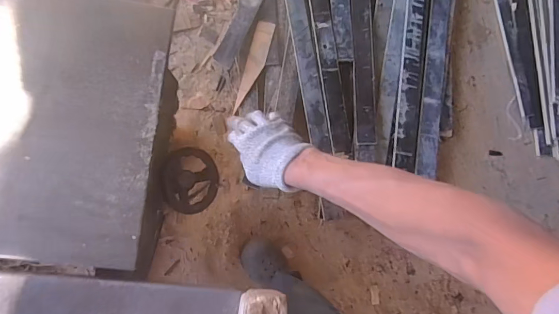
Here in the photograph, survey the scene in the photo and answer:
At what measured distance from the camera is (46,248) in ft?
1.64

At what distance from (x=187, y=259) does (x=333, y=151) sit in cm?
58.3

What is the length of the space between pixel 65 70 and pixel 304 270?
3.423 feet

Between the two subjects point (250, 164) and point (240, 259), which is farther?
point (240, 259)

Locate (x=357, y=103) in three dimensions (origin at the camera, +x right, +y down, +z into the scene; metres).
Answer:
(0.257, -0.178, 1.315)

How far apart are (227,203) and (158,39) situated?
2.419 feet

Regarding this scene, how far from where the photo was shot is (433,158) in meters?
1.36

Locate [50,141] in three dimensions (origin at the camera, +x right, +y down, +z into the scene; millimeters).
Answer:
(-325, -23, 526)

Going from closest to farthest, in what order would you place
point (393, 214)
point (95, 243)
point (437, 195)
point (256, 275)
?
point (437, 195) < point (393, 214) < point (95, 243) < point (256, 275)

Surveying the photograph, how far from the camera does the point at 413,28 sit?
4.603 ft

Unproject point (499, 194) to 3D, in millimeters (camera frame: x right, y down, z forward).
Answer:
(863, 147, 1583)

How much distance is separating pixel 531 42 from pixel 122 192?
1696mm

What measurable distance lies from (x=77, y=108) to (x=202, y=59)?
0.83 m

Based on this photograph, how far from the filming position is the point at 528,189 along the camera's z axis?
1.60 meters

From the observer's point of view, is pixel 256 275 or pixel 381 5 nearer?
pixel 256 275

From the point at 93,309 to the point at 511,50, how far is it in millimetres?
1742

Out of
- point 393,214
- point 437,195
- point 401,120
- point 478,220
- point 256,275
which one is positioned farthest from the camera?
point 401,120

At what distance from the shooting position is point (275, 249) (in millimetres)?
1281

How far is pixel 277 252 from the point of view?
1.28 m

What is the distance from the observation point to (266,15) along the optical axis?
4.402 feet

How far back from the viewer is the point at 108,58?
0.55 meters

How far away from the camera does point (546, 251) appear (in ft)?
0.85

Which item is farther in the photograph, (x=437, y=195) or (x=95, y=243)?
(x=95, y=243)
